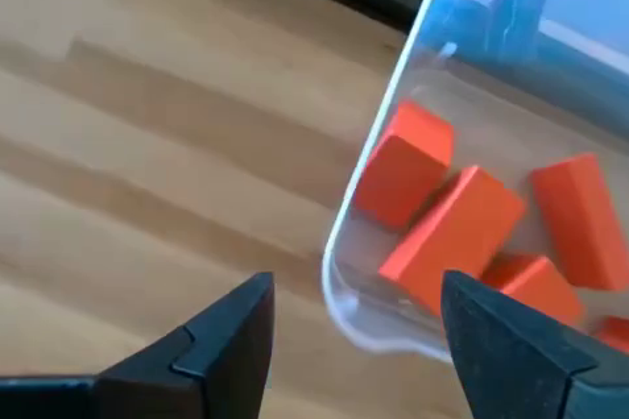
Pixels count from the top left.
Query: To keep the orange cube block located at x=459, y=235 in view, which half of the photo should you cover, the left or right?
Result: left
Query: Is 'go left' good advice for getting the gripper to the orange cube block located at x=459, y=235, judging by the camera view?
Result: no
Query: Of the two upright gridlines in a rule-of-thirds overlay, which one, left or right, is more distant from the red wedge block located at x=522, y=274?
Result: left
